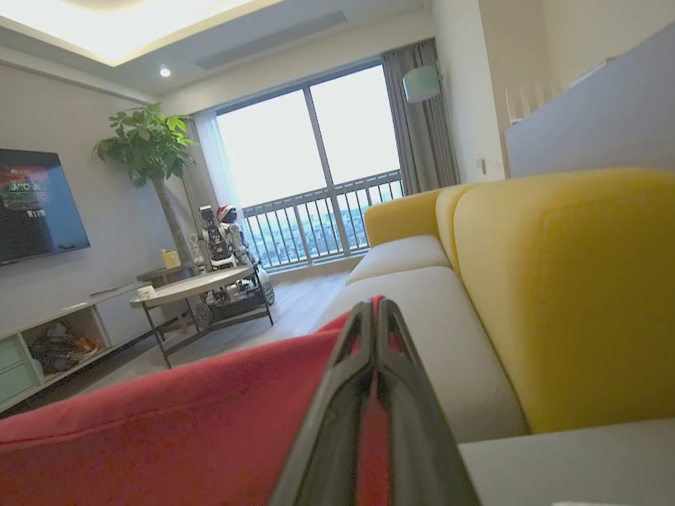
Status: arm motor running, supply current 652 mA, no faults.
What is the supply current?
652 mA
In the actual world, the surface at <612, 98> is how far from the spot at <201, 288>? Roughly is fine. Reply in plain English.
That's roughly 2.1 metres.
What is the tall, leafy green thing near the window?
It is a tall potted plant or indoor tree.
Tell me the distance from the camera to the spot at <201, 288>. Roughly is fine. Reply in plain English.
Approximately 2.2 metres.
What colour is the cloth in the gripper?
Red
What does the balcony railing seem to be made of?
The railing seems to be made of metal.
Is it the case that the surface at <249, 133> is closer to the camera than the surface at <491, 445>?
no
